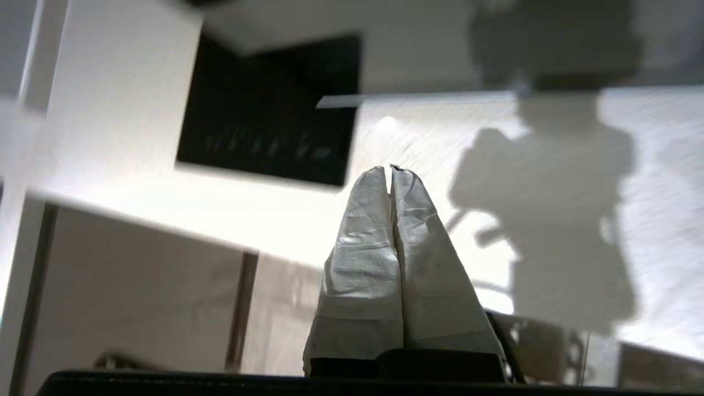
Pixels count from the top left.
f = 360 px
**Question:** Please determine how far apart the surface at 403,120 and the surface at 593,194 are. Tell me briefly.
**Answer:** The distance is about 0.204 m.

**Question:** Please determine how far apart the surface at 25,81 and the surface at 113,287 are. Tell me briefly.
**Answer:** The distance is about 0.566 m.

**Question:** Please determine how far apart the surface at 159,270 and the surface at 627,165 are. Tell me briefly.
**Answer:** The distance is about 1.216 m.

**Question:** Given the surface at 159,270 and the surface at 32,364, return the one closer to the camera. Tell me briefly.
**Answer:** the surface at 32,364

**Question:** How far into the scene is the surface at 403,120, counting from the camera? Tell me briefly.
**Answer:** 0.410 m from the camera.

